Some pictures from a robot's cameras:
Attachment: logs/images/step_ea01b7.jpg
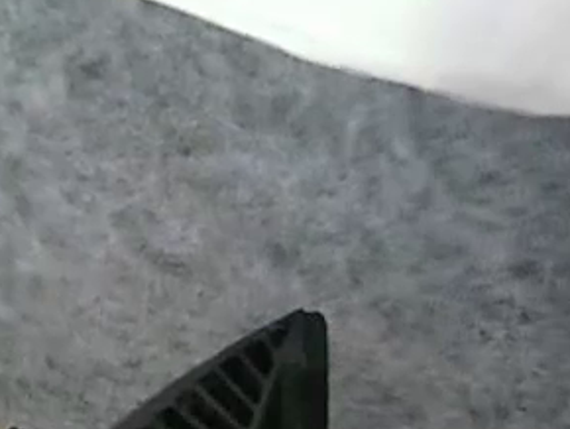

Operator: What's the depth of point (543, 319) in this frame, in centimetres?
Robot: Close to 17.2 centimetres.
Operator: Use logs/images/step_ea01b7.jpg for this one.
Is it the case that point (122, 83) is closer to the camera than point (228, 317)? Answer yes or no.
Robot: Yes.
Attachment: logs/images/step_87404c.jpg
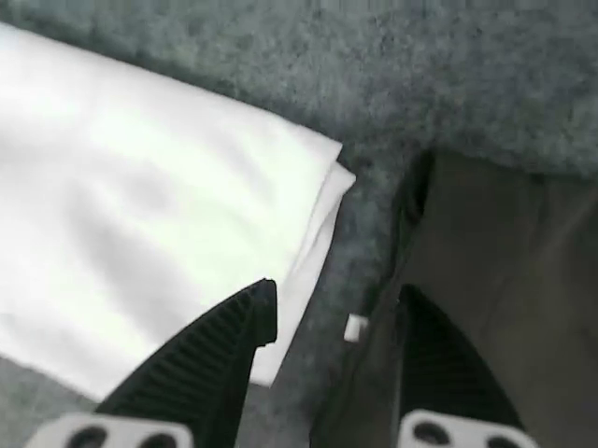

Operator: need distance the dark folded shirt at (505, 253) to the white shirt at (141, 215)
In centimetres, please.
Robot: It comes to 15.1 centimetres.
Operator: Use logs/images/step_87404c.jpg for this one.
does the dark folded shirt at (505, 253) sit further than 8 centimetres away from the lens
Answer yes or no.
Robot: Yes.
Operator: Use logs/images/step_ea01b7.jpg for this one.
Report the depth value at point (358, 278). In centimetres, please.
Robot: Estimated at 17.7 centimetres.
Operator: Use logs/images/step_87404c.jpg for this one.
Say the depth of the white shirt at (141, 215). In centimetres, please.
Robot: Approximately 18.1 centimetres.
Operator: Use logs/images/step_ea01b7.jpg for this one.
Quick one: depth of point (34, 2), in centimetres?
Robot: That's 15.4 centimetres.
